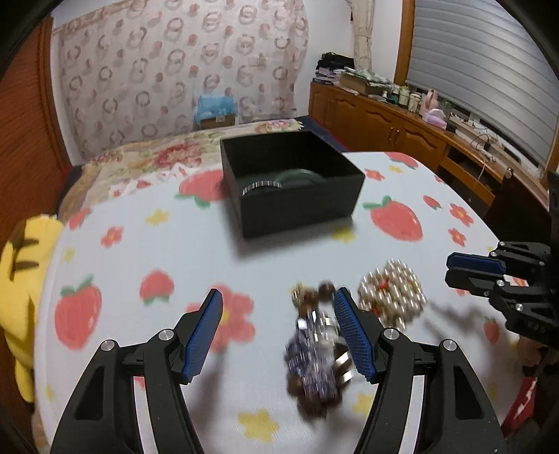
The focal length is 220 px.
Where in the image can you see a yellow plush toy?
[21,279]

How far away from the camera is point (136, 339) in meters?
0.131

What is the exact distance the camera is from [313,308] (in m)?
0.155

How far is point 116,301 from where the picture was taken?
0.495 feet

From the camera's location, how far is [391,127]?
1.212m

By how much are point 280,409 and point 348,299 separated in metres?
0.090

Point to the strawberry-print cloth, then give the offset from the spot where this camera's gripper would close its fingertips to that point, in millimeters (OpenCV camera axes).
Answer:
[140, 244], offset (-150, -27, 67)

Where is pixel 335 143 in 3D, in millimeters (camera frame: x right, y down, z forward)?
(310, -522, 1085)

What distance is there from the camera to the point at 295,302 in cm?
16.7

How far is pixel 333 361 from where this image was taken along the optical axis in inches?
4.98

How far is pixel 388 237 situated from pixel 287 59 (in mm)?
2118

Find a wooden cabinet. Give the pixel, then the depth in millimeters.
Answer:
[384,122], 1249 millimeters

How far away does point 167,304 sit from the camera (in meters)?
0.157

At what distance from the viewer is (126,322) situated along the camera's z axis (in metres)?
0.139

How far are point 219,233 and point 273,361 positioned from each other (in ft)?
0.439

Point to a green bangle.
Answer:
(300,174)

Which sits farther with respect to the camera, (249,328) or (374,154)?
(374,154)

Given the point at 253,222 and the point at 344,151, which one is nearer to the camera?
the point at 253,222

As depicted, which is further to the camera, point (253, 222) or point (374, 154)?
point (374, 154)

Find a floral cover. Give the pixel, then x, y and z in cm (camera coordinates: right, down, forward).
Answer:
(157, 149), at (-68.7, -49.3, 99.9)

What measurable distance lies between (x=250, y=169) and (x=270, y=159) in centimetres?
3.0

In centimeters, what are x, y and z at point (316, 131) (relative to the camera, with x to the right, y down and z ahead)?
(22.6, -64.8, 118.8)

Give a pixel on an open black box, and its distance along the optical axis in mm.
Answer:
(297, 210), 199 mm
